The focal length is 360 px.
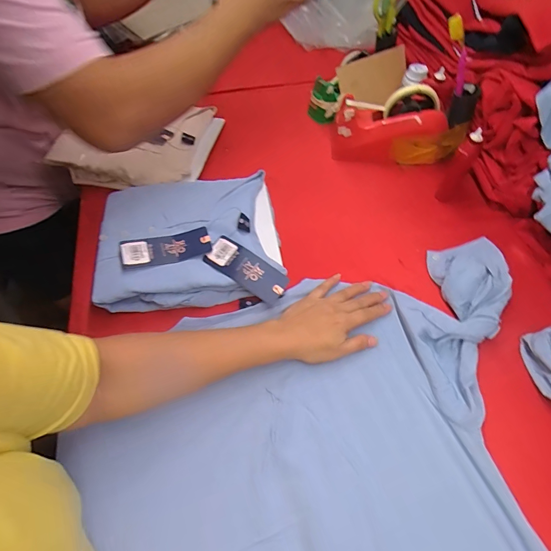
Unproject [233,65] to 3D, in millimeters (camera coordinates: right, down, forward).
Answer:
(-82, -407, 698)

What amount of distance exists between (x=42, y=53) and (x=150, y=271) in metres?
0.272

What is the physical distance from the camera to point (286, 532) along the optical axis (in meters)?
0.362

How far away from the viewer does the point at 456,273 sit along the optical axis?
49.8 centimetres

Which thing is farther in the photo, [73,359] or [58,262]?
[58,262]

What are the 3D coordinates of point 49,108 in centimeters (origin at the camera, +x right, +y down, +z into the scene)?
(-27.8, -20.6, 44.4)

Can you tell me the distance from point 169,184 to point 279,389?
1.217ft

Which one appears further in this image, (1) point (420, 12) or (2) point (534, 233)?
(1) point (420, 12)

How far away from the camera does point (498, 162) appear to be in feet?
1.953

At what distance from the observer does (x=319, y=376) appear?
437 millimetres

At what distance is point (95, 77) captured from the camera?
411 mm

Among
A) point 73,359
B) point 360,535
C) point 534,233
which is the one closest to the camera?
point 73,359

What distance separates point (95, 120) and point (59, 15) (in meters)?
0.111

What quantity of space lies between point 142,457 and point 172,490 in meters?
0.048

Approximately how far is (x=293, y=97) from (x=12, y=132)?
1.738ft

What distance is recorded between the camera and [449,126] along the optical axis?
23.66 inches

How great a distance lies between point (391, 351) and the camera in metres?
0.458

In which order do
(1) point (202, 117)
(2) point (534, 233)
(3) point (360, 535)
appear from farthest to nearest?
(1) point (202, 117)
(2) point (534, 233)
(3) point (360, 535)

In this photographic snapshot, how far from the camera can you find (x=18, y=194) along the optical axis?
0.655 metres

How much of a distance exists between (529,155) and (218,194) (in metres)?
0.473

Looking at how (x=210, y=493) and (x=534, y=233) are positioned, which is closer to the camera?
(x=210, y=493)

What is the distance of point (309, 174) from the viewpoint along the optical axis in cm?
68.2

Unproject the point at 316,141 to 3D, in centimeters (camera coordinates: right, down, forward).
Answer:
(8.3, -26.8, 72.3)
